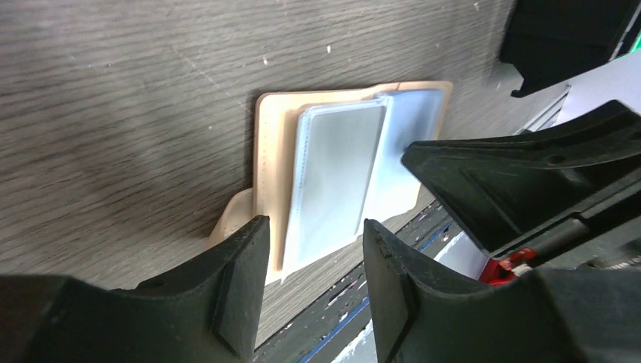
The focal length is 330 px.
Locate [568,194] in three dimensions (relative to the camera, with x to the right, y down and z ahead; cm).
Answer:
(13.1, 0.6, 17.0)

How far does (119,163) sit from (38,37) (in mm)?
38

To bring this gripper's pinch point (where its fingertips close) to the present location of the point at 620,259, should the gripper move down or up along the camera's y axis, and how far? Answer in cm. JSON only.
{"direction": "down", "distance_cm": 2.2}

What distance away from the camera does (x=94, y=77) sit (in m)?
0.089

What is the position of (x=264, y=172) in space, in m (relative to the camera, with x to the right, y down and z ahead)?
(-0.024, -0.005, 0.144)

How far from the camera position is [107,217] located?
0.352ft

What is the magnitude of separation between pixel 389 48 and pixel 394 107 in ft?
0.108

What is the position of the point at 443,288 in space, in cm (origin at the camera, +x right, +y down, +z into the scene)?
(2.5, 2.2, 6.7)

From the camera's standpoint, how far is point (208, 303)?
0.067 m

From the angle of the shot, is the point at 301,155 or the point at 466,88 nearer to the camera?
the point at 301,155

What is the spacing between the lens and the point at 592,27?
23.3 centimetres

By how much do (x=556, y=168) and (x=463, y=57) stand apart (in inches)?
4.58

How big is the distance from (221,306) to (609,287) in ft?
0.227

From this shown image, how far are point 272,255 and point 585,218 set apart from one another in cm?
16.3

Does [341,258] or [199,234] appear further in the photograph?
[341,258]

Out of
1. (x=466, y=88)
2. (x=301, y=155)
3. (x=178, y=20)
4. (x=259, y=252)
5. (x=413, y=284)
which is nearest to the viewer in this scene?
(x=413, y=284)

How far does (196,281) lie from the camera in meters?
0.076

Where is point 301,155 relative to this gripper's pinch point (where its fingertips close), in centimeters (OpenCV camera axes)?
(-0.6, -3.1, 0.3)

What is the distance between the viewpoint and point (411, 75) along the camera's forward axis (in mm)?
202

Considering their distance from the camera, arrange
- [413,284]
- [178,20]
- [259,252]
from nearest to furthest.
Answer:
[413,284] < [178,20] < [259,252]

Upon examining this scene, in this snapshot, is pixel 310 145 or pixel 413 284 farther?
pixel 310 145

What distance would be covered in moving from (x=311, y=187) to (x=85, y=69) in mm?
105

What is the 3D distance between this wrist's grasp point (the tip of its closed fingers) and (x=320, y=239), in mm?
45

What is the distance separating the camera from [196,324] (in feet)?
0.199

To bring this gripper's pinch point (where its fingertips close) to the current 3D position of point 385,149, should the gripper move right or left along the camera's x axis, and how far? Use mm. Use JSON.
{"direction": "right", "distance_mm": 43}

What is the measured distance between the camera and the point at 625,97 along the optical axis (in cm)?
55.2

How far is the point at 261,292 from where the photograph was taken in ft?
0.403
